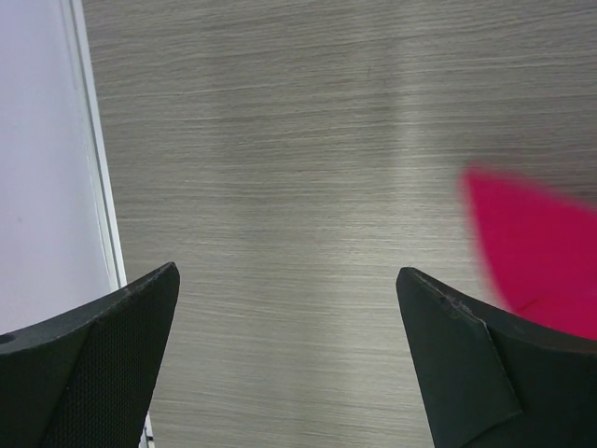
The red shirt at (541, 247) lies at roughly thirty centimetres from the camera.
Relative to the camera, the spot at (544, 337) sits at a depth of seven centimetres.
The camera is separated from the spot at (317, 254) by thirty-five centimetres.
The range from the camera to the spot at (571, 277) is thirty centimetres.
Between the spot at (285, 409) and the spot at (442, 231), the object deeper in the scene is the spot at (285, 409).
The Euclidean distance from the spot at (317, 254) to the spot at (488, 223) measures fifteen centimetres.
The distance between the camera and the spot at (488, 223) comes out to thirty-one centimetres.
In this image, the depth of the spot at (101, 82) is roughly thirty-five centimetres.
